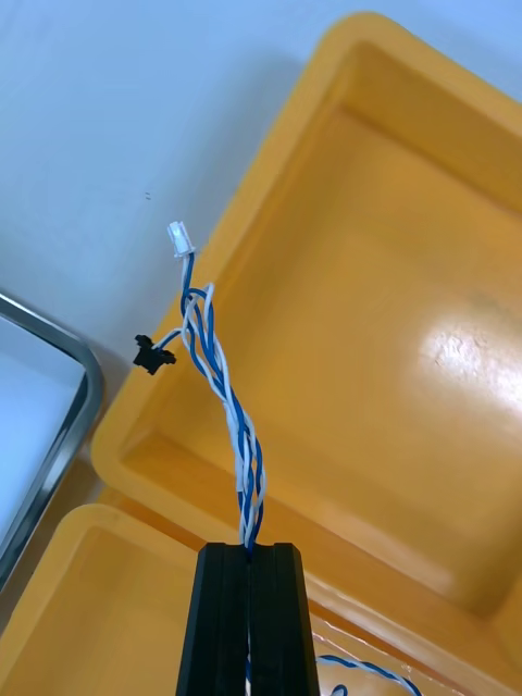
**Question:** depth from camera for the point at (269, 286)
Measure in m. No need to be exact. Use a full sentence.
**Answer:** The z-distance from the camera to the point at (269, 286) is 0.31 m.

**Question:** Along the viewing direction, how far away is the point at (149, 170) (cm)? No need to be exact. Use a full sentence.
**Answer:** The camera is separated from the point at (149, 170) by 30 cm.

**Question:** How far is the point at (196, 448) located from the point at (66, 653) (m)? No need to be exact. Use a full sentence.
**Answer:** The straight-line distance between the point at (196, 448) and the point at (66, 653) is 0.20 m.

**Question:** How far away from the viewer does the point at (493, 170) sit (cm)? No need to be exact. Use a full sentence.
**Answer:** Looking through the camera, the point at (493, 170) is about 28 cm away.

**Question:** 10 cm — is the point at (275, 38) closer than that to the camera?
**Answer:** No

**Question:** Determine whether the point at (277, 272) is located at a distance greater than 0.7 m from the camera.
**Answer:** No

